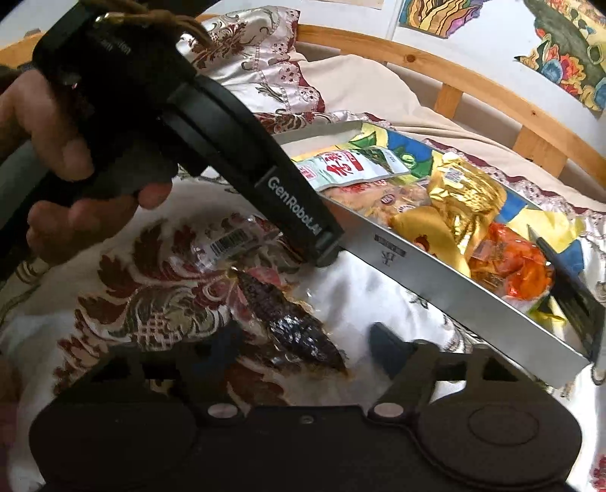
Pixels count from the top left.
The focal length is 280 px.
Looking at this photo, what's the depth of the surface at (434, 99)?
Approx. 48.5 cm.
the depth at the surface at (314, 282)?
Approx. 17.9 cm.
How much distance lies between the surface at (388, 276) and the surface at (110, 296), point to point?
Approx. 18.5 cm.
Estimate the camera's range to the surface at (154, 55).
Approx. 6.1 cm.
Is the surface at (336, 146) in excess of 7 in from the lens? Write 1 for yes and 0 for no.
1
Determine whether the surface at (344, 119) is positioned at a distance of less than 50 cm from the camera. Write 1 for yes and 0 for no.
1
